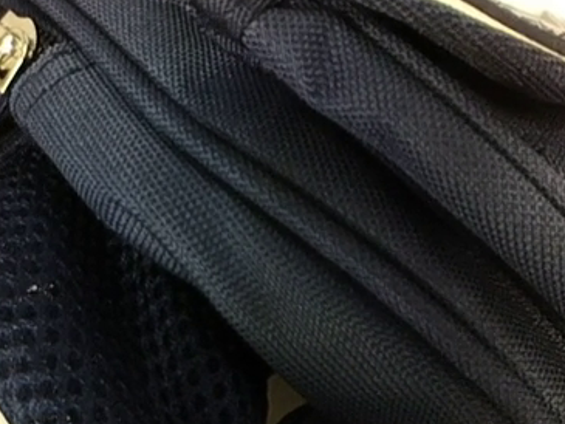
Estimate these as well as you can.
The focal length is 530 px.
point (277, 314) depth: 6 centimetres
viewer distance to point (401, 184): 6 centimetres
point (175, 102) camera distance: 7 centimetres
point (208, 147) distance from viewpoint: 6 centimetres
